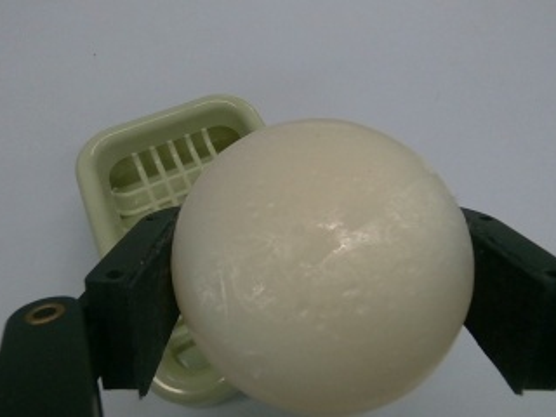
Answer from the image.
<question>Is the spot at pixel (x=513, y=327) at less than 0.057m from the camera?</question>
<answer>no</answer>
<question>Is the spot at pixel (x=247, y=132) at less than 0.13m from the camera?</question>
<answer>no</answer>
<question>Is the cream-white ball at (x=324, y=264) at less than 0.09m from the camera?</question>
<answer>yes</answer>
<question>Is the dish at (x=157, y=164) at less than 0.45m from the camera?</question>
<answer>yes</answer>
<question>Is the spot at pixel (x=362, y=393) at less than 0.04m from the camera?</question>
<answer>no</answer>
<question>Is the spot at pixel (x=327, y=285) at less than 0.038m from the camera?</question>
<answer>no</answer>
